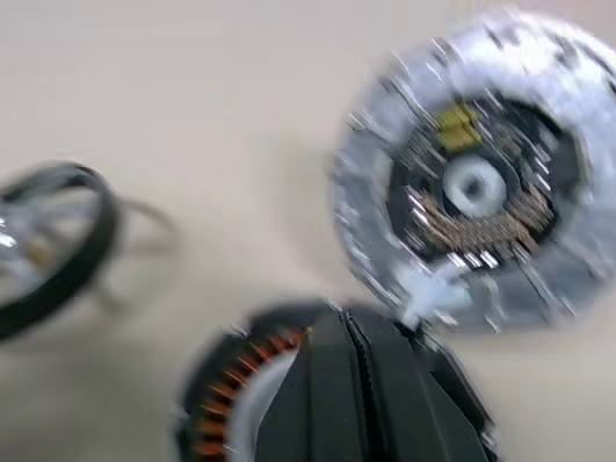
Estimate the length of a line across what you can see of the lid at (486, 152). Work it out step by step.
Real size ≈ 8.9 cm
Endpoints: (432, 43), (567, 317)
Apparent size = sqrt((567 - 432)^2 + (317 - 43)^2) = 305 px
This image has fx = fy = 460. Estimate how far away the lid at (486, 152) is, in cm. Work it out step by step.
Distance from the camera = focal length * real size / apparent size = 460 * 8.9 / 305 = 13.4 cm
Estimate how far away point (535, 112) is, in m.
0.127
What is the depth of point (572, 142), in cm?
12.4
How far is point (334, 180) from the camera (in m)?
0.155
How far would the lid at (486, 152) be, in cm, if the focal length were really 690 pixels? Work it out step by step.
Distance from the camera = focal length * real size / apparent size = 690 * 8.9 / 305 = 20.1 cm
